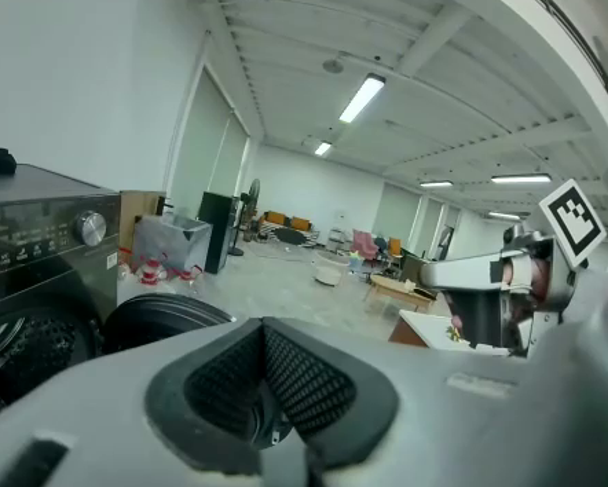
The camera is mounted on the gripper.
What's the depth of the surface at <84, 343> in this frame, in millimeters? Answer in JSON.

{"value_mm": 269}

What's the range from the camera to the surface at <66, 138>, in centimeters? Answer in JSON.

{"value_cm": 51.6}

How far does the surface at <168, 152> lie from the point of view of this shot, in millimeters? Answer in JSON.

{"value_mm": 1507}

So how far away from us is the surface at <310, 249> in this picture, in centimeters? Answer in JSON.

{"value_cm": 573.6}

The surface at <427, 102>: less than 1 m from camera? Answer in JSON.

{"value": false}

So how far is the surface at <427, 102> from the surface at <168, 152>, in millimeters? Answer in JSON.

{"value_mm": 3117}

